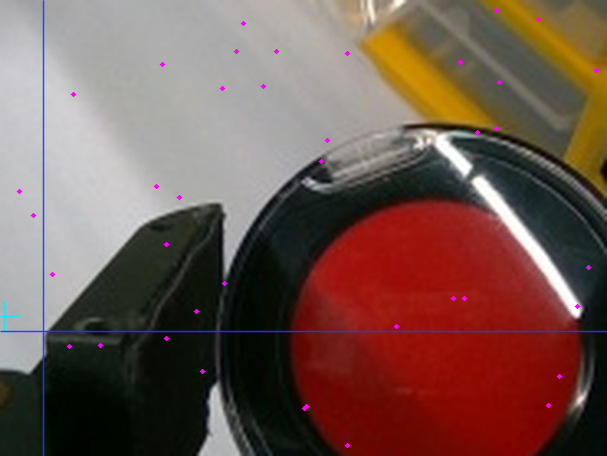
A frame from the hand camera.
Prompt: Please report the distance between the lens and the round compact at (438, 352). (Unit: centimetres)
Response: 8.3 cm

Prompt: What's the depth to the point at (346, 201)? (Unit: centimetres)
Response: 8.6 cm

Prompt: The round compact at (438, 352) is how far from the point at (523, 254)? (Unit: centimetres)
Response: 1.6 cm

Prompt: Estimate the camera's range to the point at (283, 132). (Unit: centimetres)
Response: 36.1 cm

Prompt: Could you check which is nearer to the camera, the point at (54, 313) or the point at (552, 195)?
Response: the point at (552, 195)

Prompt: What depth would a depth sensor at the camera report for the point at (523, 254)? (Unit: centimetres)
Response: 8.4 cm

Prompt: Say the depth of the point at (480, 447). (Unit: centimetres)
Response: 8.1 cm

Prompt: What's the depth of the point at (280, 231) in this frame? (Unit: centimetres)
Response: 8.6 cm

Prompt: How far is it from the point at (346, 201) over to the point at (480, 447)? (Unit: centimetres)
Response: 3.2 cm

